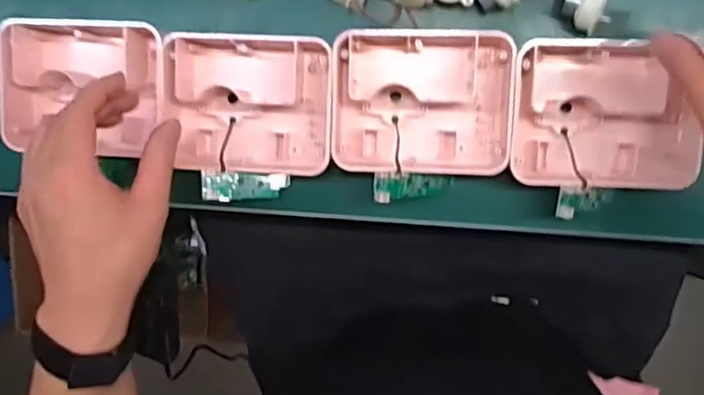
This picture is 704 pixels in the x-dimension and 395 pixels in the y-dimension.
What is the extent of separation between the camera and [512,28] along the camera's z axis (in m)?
0.44

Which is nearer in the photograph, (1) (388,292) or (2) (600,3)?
(2) (600,3)

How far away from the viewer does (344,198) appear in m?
0.47

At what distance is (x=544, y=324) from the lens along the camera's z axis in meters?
0.56

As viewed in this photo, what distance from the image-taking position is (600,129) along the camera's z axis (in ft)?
1.44

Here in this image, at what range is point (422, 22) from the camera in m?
0.45

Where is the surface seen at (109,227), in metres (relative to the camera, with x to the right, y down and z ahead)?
(-0.147, 0.018, 0.354)

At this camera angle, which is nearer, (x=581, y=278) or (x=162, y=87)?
(x=162, y=87)

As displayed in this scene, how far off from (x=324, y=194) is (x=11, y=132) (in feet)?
0.81

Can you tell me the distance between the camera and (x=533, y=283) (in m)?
0.57

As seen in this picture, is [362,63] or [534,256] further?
[534,256]

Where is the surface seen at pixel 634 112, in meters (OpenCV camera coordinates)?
(0.210, -0.063, 0.435)

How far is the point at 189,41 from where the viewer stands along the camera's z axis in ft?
1.44

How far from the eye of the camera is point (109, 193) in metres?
0.36

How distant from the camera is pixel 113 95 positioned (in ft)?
1.24

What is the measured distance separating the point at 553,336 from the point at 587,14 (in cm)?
30.4

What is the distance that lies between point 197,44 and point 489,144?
0.771 feet

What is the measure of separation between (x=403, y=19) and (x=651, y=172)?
0.21m

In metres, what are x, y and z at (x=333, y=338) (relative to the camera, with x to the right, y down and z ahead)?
(-0.019, 0.139, 0.577)

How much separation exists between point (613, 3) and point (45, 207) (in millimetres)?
590

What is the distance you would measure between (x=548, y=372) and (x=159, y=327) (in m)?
0.36

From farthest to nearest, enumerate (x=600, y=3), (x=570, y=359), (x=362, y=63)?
(x=570, y=359)
(x=362, y=63)
(x=600, y=3)

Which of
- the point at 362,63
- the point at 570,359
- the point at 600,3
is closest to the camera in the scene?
the point at 600,3
